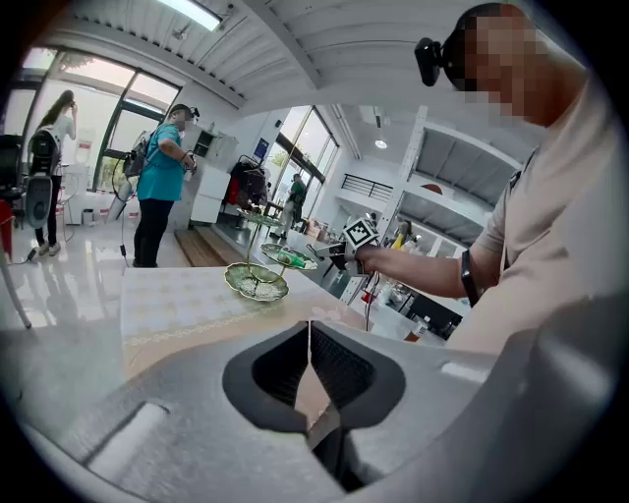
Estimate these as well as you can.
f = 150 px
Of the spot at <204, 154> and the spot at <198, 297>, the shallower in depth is the spot at <198, 297>.
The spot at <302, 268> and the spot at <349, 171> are 24.7 feet apart.
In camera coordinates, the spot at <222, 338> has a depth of 1.0 feet.
